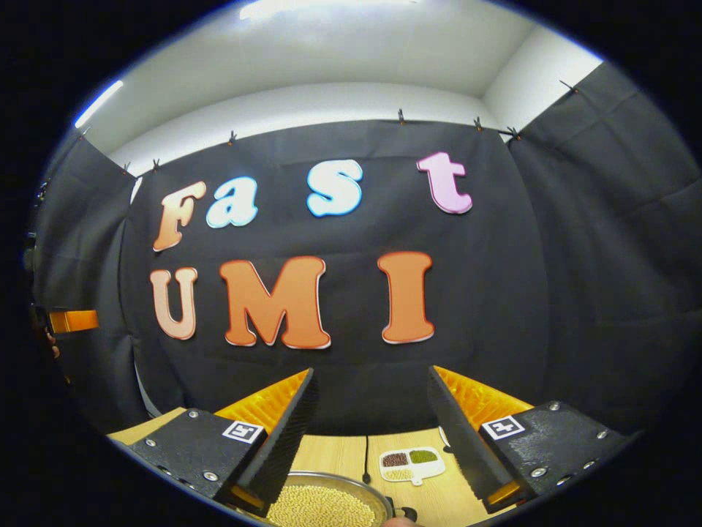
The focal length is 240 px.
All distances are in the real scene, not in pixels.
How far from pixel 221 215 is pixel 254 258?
21.5cm

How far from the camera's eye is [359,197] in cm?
64.1

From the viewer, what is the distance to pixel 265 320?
588mm

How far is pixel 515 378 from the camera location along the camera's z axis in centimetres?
52.8

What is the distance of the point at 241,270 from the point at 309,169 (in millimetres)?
401

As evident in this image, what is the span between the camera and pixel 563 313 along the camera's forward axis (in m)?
0.536

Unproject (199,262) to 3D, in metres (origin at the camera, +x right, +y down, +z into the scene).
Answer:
(-0.478, -0.007, 0.626)

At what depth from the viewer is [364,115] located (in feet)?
4.212

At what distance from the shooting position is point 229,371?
0.582 m

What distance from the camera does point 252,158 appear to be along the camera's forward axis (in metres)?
0.701

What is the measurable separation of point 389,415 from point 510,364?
420 millimetres

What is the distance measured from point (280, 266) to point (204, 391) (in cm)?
59.3

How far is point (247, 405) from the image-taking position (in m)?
0.084

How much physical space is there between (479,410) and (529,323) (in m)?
0.709

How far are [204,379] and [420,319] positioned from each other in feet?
2.424

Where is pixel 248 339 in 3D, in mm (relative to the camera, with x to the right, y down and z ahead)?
(-293, 242, 585)

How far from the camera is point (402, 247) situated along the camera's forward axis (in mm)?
609

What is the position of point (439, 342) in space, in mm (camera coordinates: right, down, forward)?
(239, 243, 570)
